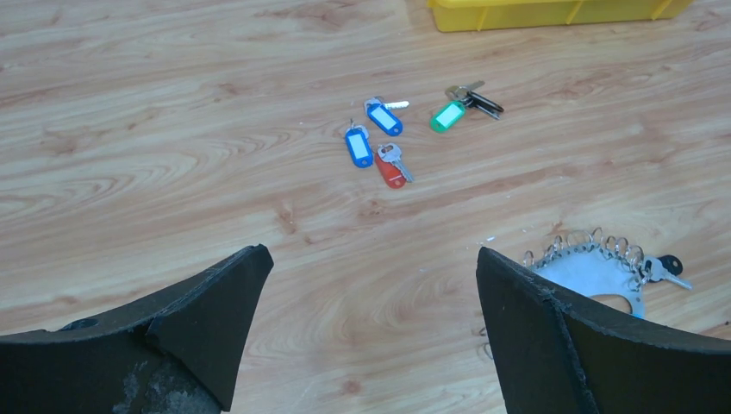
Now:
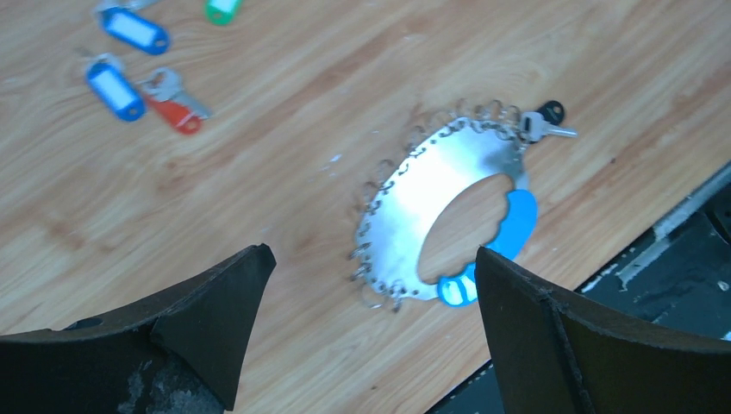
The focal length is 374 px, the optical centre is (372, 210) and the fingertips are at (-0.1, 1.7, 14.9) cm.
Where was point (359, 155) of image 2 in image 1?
[509, 243]
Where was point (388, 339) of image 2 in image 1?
[496, 401]
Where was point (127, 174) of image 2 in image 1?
[343, 198]
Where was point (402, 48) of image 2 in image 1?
[556, 183]
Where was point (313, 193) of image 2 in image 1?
[467, 257]
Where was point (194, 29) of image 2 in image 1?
[419, 129]
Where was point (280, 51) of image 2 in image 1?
[471, 158]
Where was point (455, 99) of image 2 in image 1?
[591, 228]
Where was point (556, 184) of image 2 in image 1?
[670, 323]
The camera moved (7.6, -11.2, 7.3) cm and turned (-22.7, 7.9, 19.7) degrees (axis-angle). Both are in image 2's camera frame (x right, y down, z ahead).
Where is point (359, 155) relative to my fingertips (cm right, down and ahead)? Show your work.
In image 1: (509, 243)
Lens distortion: small
With the camera's turn undone = (509, 243) rotated by (22.7, -7.9, -19.7) degrees = (438, 54)
Shift in y = 54 - 155 = -101 px
Pixels from centre = 54 - 210 = -156 px
Depth = (focal length * move down - pixels from centre * move ahead) / shift = (374 * (-11.2) - (-156) * 7.3) / (-101) = (-4188.8 - (-1138.8)) / (-101) = -3050 / (-101) = 30.2 cm
Right of the camera = (x - centre x) * depth / focal length = (359 - 372) * 30.2 / 374 = -1.0 cm
Down from the camera = (y - centre y) * depth / focal length = (155 - 210) * 30.2 / 374 = -4.4 cm
Offset = (right, down, depth) - fingertips = (-1.0, -4.4, 30.2) - (-0.1, 1.7, 14.9) = (-0.9, -6.1, 15.3) cm
Between the fingers? no
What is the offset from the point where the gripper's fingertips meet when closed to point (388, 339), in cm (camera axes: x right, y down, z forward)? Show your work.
In image 1: (496, 401)
Lens distortion: small
With the camera's turn undone = (496, 401) rotated by (22.7, -7.9, -19.7) degrees = (459, 200)
Shift in y = 200 - 339 = -139 px
Pixels from centre = 200 - 210 = -10 px
Depth = (focal length * move down - pixels from centre * move ahead) / shift = (374 * (-11.2) - (-10) * 7.3) / (-139) = (-4188.8 - (-73)) / (-139) = -4115.8 / (-139) = 29.6 cm
Right of the camera = (x - centre x) * depth / focal length = (388 - 372) * 29.6 / 374 = 1.3 cm
Down from the camera = (y - centre y) * depth / focal length = (339 - 210) * 29.6 / 374 = 10.2 cm
Offset = (right, down, depth) - fingertips = (1.3, 10.2, 29.6) - (-0.1, 1.7, 14.9) = (1.4, 8.5, 14.7) cm
Between the fingers? no
